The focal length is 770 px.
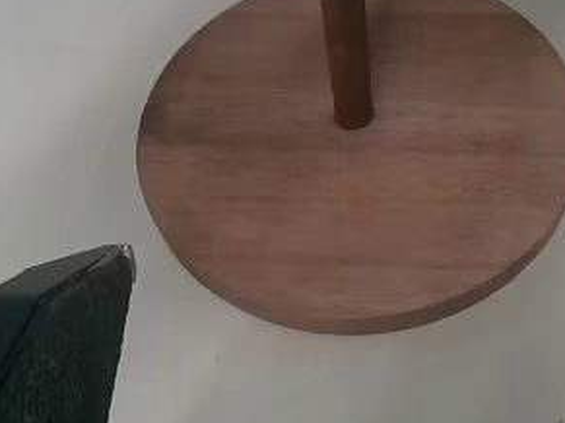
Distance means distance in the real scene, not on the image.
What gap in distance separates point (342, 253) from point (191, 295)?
0.150ft

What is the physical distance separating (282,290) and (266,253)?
1.3 centimetres

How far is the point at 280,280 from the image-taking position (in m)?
0.21

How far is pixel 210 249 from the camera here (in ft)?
0.72

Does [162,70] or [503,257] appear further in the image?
[162,70]

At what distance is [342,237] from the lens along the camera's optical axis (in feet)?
0.70

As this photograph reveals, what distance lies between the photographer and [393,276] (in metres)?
0.20

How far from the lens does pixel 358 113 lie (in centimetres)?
22.7

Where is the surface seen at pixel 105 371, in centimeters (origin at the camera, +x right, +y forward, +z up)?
(-2.1, 9.5, -1.9)

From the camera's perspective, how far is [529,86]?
0.23 metres

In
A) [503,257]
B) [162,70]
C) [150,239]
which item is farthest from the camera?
[162,70]

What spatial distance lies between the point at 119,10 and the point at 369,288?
15.8 centimetres

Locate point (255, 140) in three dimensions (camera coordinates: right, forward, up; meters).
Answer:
(-0.008, 0.236, 0.022)

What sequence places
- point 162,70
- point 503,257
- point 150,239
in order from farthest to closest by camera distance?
point 162,70, point 150,239, point 503,257

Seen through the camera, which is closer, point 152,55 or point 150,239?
point 150,239

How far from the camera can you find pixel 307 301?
0.676 ft

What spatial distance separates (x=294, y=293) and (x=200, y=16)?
127 mm

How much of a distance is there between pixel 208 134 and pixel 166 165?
16 mm

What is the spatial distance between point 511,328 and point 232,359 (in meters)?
0.07

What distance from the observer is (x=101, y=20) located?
293 mm

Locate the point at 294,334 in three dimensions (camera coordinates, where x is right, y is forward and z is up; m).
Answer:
(0.003, 0.211, -0.034)

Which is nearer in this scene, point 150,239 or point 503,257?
point 503,257

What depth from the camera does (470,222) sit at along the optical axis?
0.687ft
